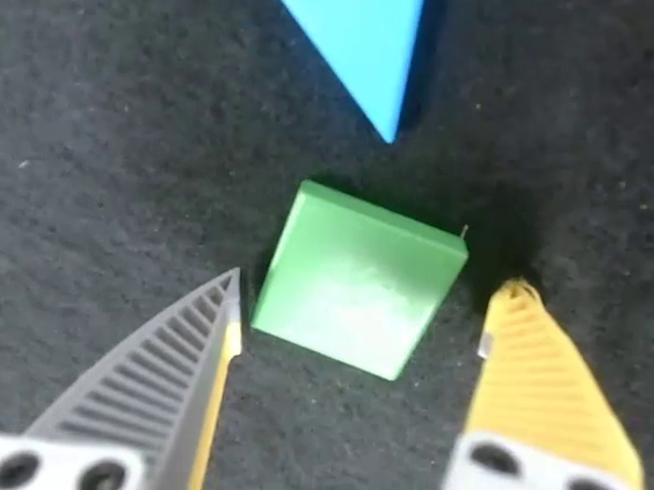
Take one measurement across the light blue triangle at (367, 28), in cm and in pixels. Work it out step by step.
Physical size: about 2.3 cm
Edge pixels: (292, 13), (413, 38)
Size in pixels = sqrt((413 - 292)^2 + (38 - 13)^2) = 124 px
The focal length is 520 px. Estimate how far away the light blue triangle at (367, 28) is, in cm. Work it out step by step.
Distance = focal length * physical size / size in pixels = 520 * 2.3 / 124 = 9.6 cm
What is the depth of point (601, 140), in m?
0.097
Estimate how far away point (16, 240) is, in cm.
14.2
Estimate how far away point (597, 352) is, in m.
0.113
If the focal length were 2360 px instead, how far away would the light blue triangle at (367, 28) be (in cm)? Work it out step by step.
Distance = focal length * physical size / size in pixels = 2360 * 2.3 / 124 = 43.8 cm
